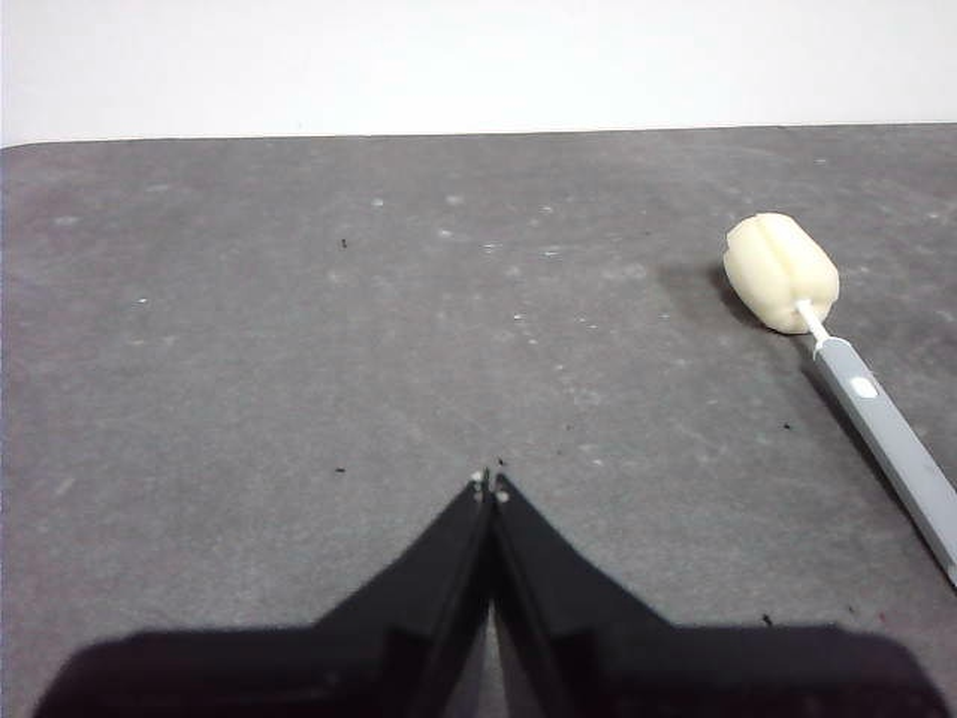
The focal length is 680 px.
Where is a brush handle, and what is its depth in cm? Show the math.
Pixel: (908, 464)
Edge pixels: (882, 468), (921, 443)
Size in the image = √((921 - 882)² + (468 - 443)²) = 46 px
True size ≈ 2.0 cm
Distance = focal length · true size / size in the image = 680 · 2.0 / 46 = 29.6 cm
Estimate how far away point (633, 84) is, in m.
0.741
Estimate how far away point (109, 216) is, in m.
0.528
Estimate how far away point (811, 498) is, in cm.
29.7
